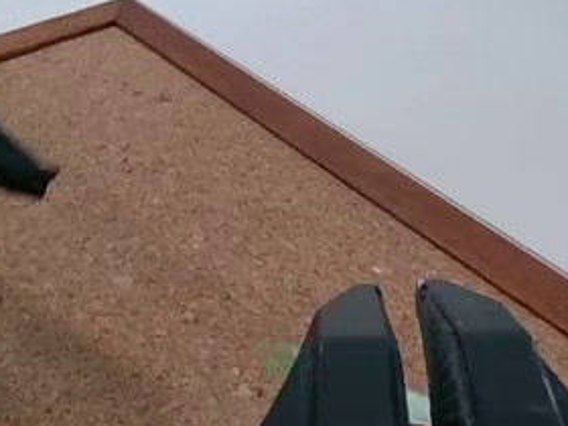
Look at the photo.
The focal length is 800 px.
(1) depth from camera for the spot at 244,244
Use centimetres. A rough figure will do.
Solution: 24 cm
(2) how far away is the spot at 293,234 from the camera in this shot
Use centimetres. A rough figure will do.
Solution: 25 cm
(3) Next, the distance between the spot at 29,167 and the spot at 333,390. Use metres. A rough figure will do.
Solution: 0.09 m
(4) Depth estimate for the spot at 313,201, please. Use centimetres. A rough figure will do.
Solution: 26 cm
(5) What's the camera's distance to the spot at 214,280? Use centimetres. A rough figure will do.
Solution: 23 cm
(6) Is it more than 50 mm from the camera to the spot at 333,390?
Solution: yes
